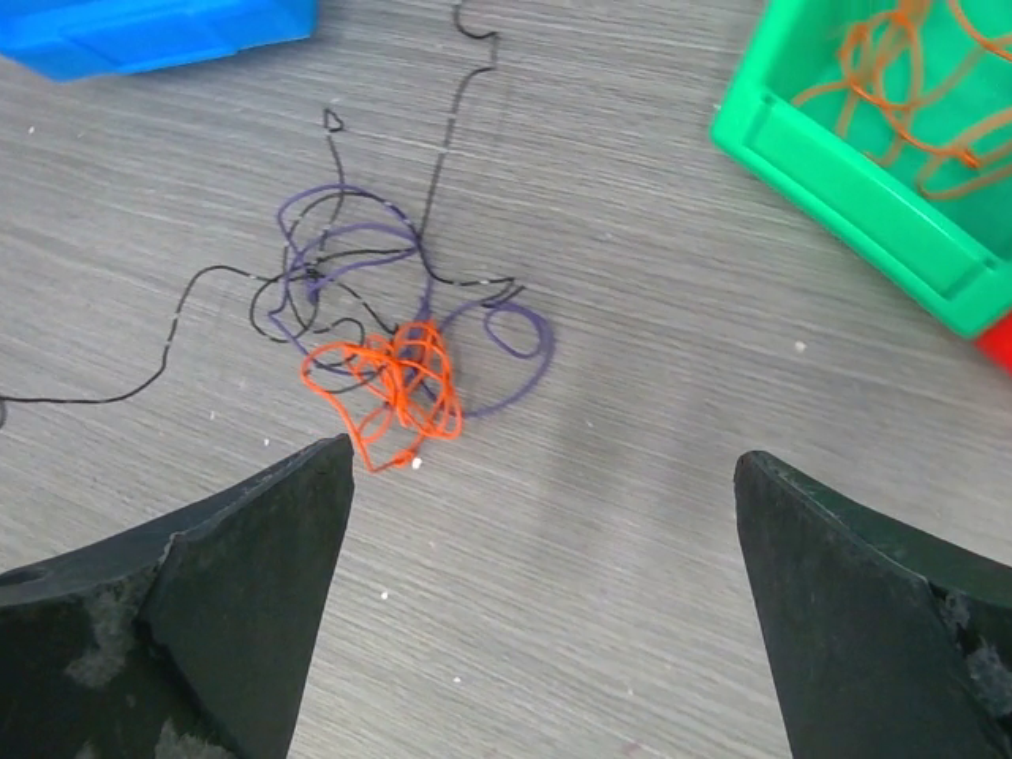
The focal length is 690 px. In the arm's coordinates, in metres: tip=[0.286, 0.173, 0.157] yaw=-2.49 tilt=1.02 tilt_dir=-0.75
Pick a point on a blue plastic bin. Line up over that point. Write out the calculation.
Blue plastic bin: at (73, 38)
Where the gripper would land: (637, 461)
Error right in the picture ≈ -0.251 m
Error up in the picture ≈ 0.192 m
Picture right, in the arm's axes = (cos(yaw), sin(yaw)) = (cos(-2.49), sin(-2.49)) = (-0.795, -0.606)
Picture up, in the arm's axes = (-sin(yaw), cos(yaw)) = (0.606, -0.795)
Move = error right × picture right + error up × picture up = -0.251 × (-0.795, -0.606) + 0.192 × (0.606, -0.795) = (0.316, -0.001) m
Target = tip + move = (0.286, 0.173) + (0.316, -0.001) = (0.602, 0.172) m
Length of the move = √(0.316² + (-0.001)²) = 0.316 m
Already lined up (within 0.02 m)? 0.316 ≥ 0.02, so no
